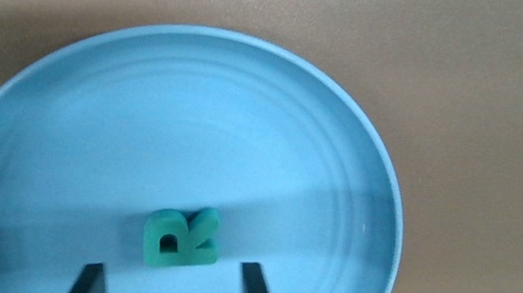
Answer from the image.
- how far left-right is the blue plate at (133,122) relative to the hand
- left by 1.7 centimetres
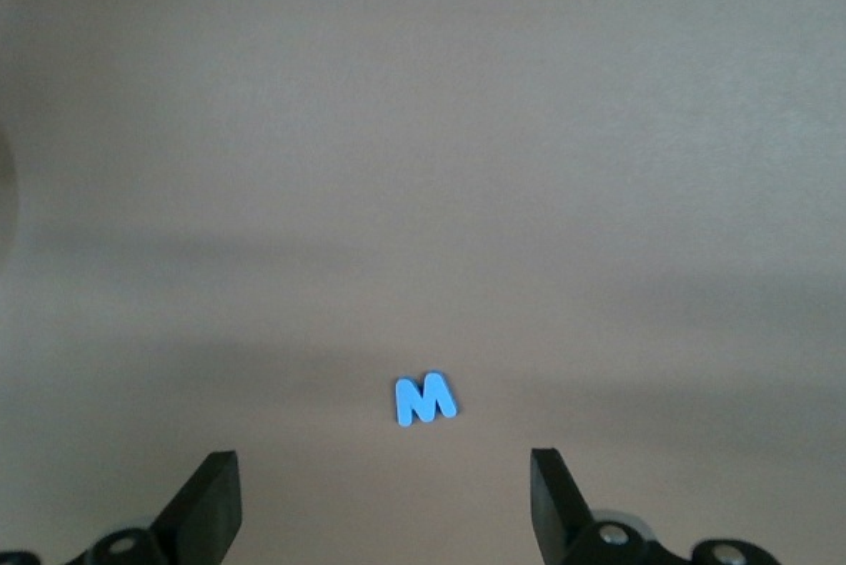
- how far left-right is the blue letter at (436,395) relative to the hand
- right by 2.2 centimetres
